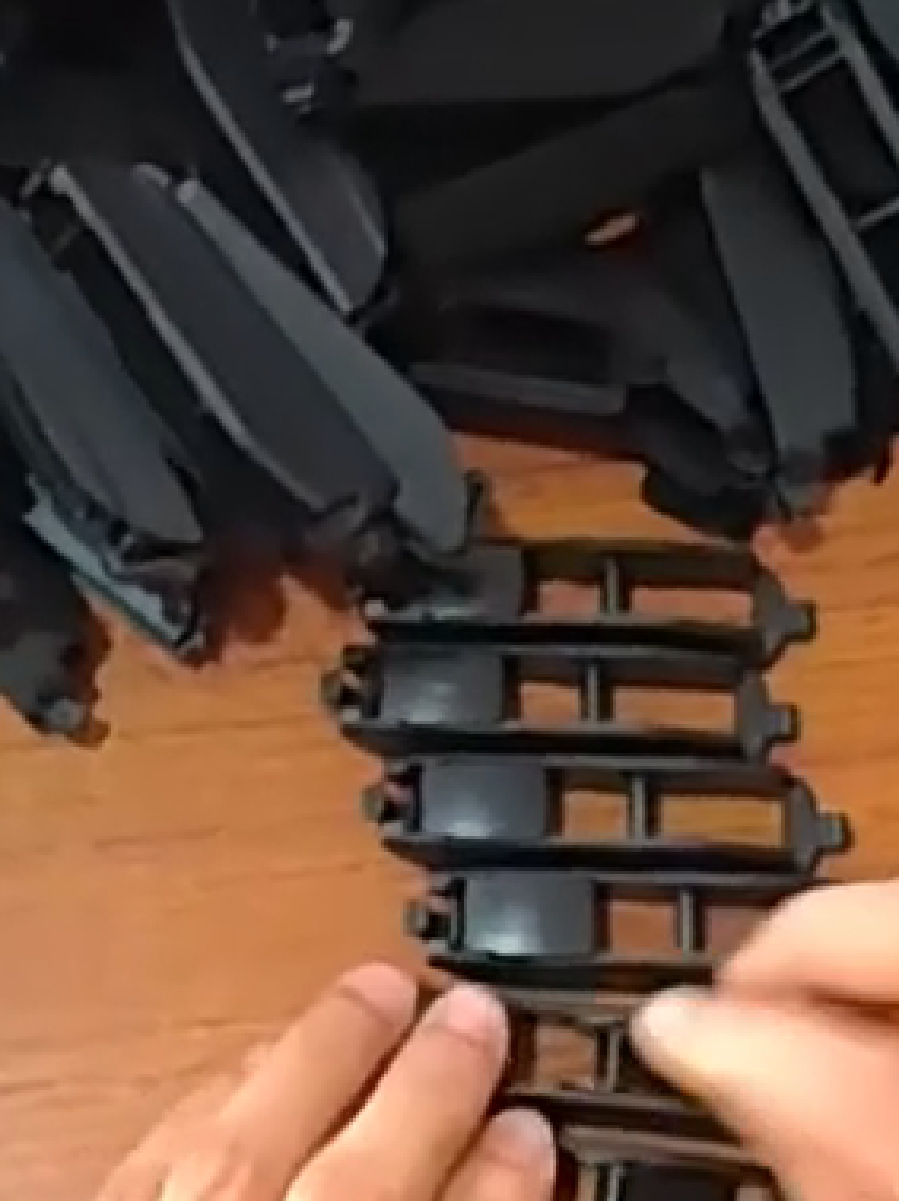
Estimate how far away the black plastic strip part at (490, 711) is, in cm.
35.3
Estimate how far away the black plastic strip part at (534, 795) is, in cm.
34.8
